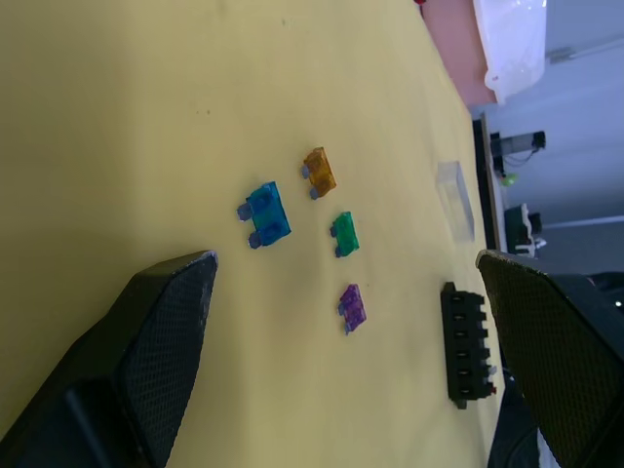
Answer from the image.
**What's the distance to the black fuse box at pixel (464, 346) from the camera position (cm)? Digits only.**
31.4

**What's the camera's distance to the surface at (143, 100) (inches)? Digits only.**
3.6

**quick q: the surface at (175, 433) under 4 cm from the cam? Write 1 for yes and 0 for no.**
0

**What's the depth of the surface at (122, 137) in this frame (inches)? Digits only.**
3.4

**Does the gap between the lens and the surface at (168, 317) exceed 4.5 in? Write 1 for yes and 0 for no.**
0

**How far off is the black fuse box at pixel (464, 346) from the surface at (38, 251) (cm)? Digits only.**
31.6

